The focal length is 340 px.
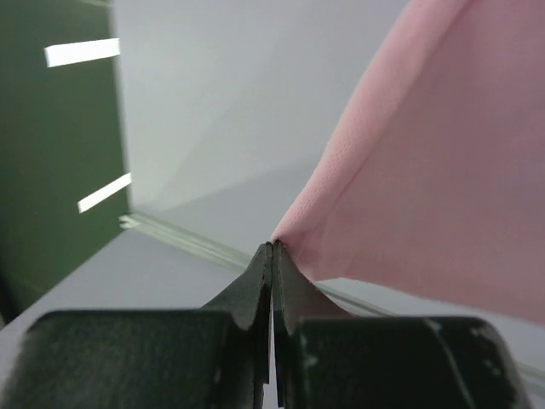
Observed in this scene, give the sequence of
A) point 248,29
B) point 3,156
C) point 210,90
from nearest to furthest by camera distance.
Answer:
point 248,29
point 210,90
point 3,156

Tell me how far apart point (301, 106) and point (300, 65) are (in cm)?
5.3

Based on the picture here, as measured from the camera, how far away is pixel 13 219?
4.525ft

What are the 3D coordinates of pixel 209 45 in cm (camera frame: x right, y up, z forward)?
(-9.5, 22.3, 46.3)

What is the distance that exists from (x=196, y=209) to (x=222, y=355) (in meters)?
0.615

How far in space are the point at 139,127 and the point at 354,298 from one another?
49.5 cm

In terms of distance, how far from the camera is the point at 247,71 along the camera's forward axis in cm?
46.2

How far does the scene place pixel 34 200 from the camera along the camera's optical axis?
4.184 ft

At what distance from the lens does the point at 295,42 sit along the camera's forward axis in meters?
0.419

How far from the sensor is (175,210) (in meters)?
0.655

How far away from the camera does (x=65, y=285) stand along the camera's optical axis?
57.0 centimetres

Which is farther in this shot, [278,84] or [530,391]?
[530,391]

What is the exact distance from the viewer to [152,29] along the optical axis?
18.98 inches

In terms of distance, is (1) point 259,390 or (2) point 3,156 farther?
(2) point 3,156

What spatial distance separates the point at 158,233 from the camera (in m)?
0.683

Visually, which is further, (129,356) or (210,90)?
(210,90)

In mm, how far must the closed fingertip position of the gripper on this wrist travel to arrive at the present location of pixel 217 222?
497

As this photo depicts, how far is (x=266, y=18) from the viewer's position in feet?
1.369

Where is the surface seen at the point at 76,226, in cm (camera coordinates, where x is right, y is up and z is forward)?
(-76.6, -7.8, 126.2)

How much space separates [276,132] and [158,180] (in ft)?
0.880

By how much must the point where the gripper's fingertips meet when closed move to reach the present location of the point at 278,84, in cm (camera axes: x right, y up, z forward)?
(0.3, 18.4, 30.6)

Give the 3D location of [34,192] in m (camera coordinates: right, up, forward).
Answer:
(-0.922, 0.052, 1.254)

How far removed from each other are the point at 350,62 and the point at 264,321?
1.339 feet

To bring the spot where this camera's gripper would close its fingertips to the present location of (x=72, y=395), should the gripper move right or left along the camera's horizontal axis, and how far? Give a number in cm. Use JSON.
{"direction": "left", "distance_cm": 1.7}

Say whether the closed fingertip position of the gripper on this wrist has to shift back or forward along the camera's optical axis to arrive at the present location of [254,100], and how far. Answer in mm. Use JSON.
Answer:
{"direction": "forward", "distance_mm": 331}

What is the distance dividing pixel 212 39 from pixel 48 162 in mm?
1001

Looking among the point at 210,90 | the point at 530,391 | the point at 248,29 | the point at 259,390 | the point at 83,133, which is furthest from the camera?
the point at 83,133
